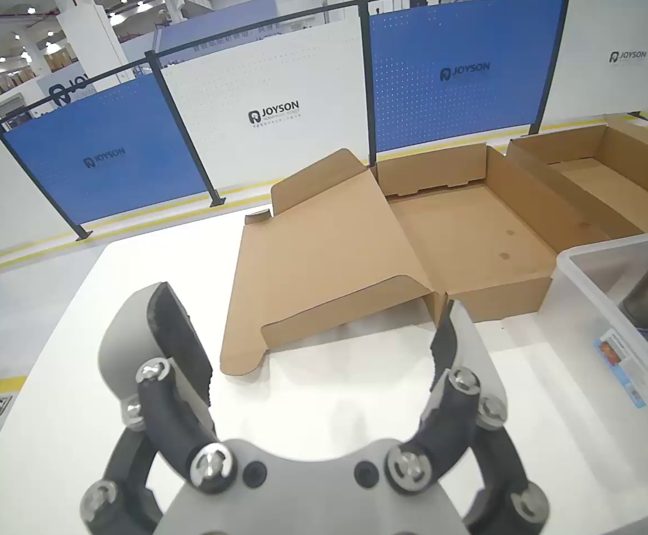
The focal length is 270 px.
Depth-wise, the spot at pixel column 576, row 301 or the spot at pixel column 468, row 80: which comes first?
The spot at pixel column 576, row 301
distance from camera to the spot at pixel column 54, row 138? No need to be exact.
Approximately 197 cm
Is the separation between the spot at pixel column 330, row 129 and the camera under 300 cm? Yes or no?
Yes
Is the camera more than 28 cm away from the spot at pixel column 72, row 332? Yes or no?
Yes
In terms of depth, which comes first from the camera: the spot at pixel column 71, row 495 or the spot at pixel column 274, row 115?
The spot at pixel column 71, row 495
